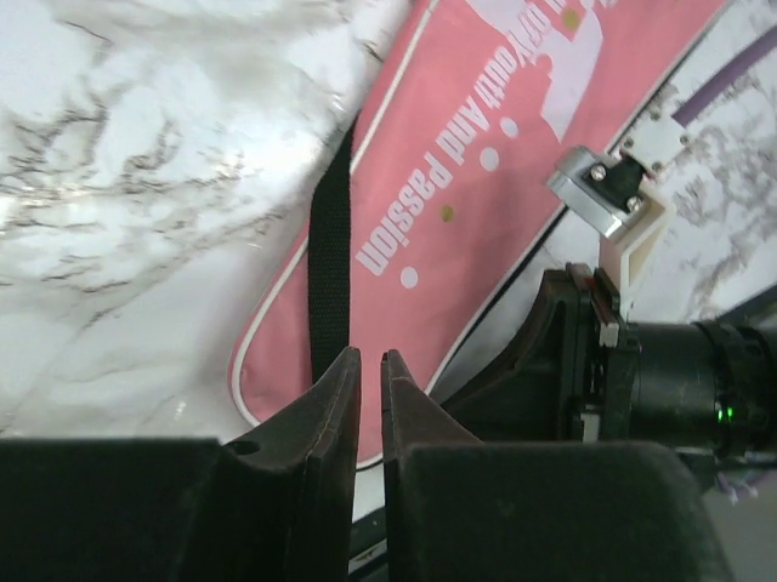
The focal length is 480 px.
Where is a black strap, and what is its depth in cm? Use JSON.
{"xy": [328, 235], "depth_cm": 23.0}
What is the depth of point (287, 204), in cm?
22.9
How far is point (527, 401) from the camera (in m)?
0.23
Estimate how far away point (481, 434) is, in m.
0.25
